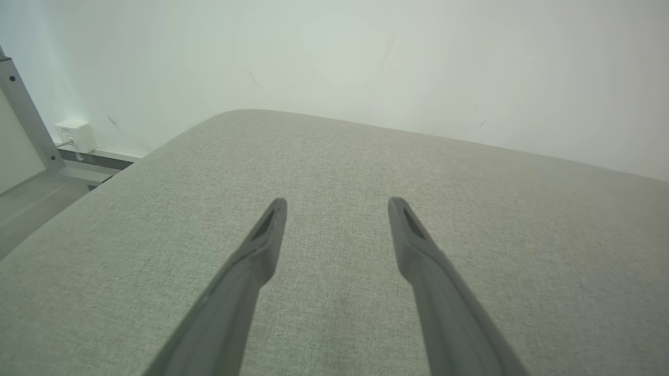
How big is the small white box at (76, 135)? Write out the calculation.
Real span ~ 10.6 cm
Edges: (70, 120), (83, 152)
Apparent span = sqrt((83 - 70)**2 + (152 - 120)**2) = 35 px
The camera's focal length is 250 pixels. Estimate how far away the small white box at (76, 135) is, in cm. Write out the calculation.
Distance = focal length * real span / apparent span = 250 * 10.6 / 35 = 75.7 cm
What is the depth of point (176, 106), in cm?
68.3
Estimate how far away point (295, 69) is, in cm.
60.5
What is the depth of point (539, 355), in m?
0.173
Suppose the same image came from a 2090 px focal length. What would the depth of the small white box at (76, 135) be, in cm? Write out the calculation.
Distance = focal length * real span / apparent span = 2090 * 10.6 / 35 = 633.0 cm
